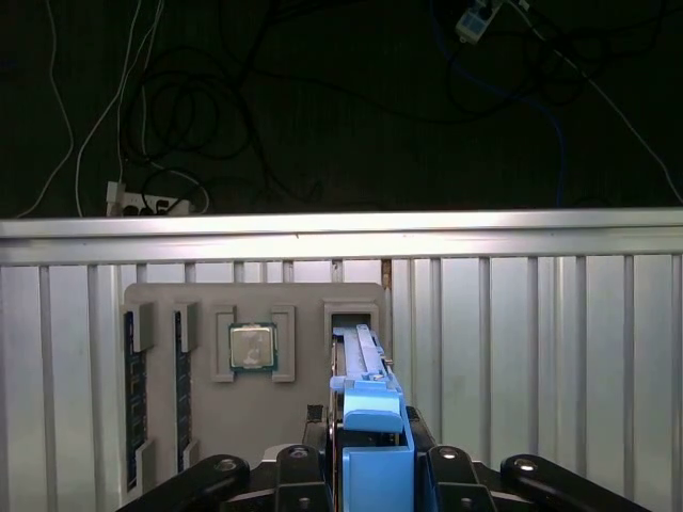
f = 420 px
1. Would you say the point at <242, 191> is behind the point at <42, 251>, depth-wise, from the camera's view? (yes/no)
Yes
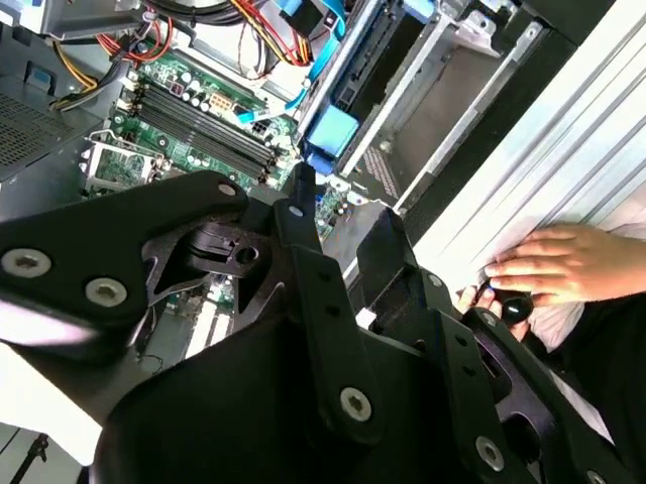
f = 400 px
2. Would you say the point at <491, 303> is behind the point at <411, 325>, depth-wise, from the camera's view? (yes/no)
Yes
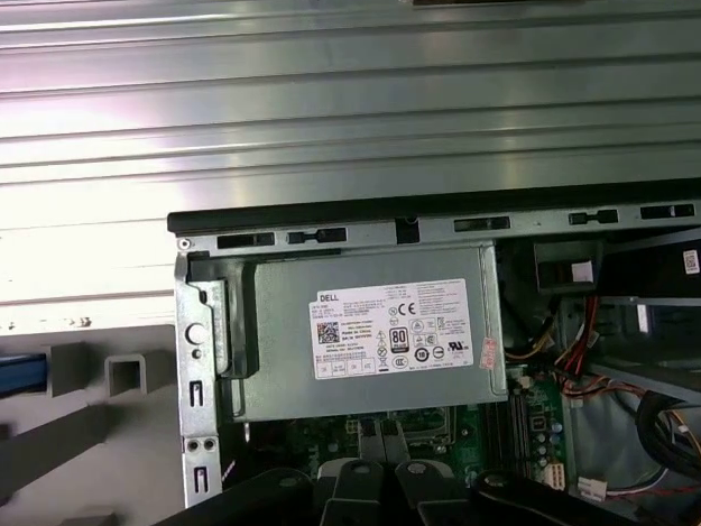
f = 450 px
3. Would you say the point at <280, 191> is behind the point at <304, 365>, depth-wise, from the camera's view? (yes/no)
Yes
